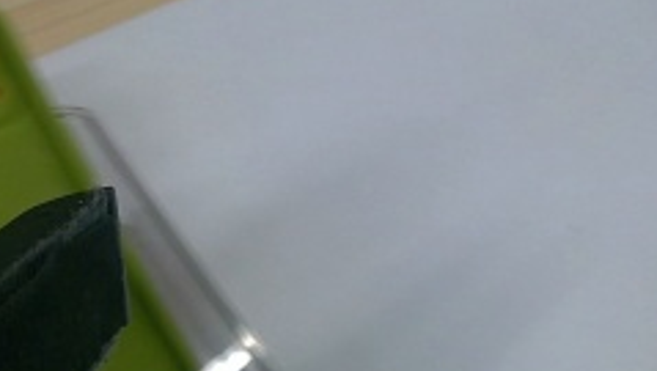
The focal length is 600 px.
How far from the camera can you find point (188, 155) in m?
0.288

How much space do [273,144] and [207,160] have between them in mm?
32

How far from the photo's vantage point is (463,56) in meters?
0.332

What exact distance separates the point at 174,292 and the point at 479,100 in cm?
18.1

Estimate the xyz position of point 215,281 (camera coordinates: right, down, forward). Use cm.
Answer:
(-4.6, 4.0, 25.2)

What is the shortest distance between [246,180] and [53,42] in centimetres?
17.6

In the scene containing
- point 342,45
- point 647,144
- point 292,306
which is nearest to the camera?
point 292,306

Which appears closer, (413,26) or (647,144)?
(647,144)

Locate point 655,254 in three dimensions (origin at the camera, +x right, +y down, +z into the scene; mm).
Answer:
(149, 31, 263)

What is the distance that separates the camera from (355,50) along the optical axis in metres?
0.332

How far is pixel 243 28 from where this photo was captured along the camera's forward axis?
339mm

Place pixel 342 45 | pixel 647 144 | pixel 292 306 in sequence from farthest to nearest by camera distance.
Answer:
pixel 342 45
pixel 647 144
pixel 292 306

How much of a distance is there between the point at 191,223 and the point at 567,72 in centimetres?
21.9

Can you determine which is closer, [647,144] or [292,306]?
[292,306]

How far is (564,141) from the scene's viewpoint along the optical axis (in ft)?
0.981

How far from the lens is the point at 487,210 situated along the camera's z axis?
0.274m

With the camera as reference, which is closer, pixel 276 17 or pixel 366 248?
pixel 366 248

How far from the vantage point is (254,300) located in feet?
0.811

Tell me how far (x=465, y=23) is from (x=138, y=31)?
189mm

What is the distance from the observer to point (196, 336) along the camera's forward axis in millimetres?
238

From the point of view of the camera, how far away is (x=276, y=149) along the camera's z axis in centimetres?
29.1

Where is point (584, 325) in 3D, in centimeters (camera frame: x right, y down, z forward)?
(10.7, 5.8, 24.3)

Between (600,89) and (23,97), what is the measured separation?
11.09 inches
